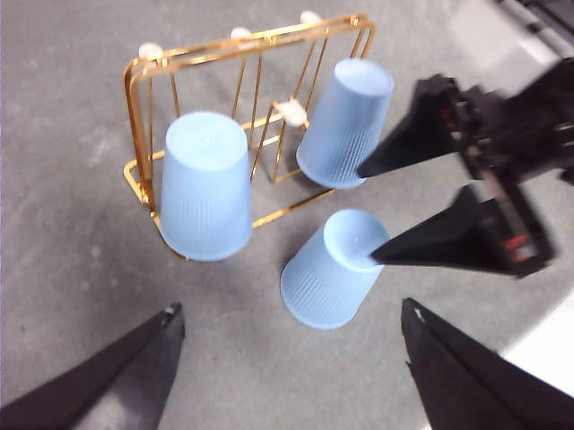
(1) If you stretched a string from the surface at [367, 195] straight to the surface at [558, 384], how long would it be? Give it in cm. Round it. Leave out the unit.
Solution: 28
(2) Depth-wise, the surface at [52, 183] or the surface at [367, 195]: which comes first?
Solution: surface at [52, 183]
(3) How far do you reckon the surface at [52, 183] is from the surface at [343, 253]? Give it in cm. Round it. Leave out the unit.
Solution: 30
